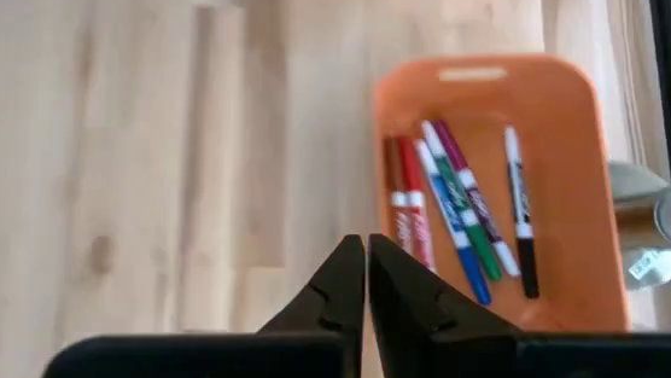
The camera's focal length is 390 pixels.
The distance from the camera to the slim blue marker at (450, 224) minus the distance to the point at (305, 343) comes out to 27.3 cm.
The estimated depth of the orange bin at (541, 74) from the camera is 26.5 cm.
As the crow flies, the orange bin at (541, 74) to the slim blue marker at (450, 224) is 12.4 cm.
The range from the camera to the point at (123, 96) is 33.7 cm.
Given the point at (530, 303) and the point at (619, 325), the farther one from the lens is the point at (530, 303).
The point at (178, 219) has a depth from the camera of 32.2 cm.
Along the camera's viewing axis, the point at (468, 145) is 32.2 cm out.
